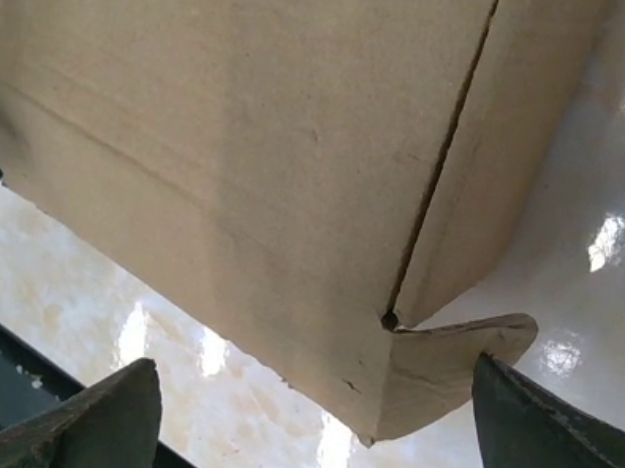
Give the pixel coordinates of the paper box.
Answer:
(257, 109)

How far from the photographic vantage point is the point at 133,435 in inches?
4.85

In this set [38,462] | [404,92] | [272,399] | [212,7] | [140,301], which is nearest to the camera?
[38,462]

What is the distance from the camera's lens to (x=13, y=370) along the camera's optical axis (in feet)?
1.235

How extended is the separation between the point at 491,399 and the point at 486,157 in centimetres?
5.2

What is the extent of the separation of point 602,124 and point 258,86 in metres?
0.080

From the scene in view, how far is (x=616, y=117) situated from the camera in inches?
5.64

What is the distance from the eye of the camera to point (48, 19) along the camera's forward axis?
0.179m

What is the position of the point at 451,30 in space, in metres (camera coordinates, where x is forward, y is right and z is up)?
(0.106, 0.023, 0.034)

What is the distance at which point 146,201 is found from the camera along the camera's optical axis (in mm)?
173

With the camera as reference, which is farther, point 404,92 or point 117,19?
point 117,19

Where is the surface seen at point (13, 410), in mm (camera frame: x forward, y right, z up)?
(387, -189, -111)

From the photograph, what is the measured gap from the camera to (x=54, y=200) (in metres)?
0.210

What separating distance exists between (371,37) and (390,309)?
0.053 m

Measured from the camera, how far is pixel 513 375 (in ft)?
0.411

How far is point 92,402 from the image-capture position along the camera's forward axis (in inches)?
4.27

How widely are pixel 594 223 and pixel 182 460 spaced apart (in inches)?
8.87

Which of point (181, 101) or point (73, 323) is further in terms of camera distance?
point (73, 323)
